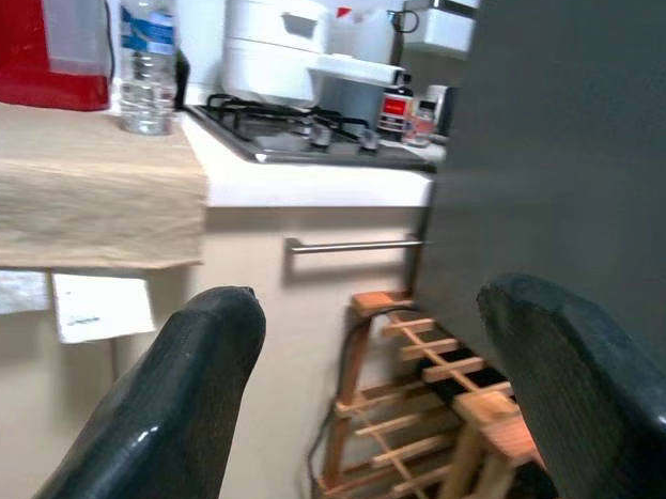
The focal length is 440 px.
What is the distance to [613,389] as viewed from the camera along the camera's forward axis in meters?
0.060

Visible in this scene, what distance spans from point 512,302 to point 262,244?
0.424 meters

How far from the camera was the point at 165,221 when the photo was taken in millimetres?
404

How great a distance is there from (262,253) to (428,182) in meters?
0.228

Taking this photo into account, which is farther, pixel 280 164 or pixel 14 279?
pixel 280 164

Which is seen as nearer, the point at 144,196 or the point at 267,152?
the point at 144,196

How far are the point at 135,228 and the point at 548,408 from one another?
15.29 inches

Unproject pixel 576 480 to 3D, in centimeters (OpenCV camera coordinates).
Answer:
(3.9, 3.7, 6.8)

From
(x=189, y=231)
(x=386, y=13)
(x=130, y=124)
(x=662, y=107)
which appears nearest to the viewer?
(x=662, y=107)

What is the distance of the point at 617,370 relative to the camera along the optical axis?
6.1cm

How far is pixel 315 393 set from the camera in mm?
654

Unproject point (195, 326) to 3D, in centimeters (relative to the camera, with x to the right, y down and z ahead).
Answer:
(-2.3, 1.3, 7.3)

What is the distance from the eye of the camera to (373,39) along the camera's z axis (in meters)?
0.872

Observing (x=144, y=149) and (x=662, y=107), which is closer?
(x=662, y=107)

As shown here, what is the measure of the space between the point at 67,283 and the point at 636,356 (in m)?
0.429

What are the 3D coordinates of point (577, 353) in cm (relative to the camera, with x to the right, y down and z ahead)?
(3.8, 1.6, 6.7)

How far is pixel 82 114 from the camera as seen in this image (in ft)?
1.960

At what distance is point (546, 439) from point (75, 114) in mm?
675

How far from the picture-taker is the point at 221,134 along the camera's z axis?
0.597 metres

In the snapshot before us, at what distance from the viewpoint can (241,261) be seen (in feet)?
1.614

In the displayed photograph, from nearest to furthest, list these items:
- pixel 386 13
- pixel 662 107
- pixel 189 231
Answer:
pixel 662 107
pixel 189 231
pixel 386 13

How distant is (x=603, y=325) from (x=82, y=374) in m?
0.518

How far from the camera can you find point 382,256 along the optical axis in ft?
1.917
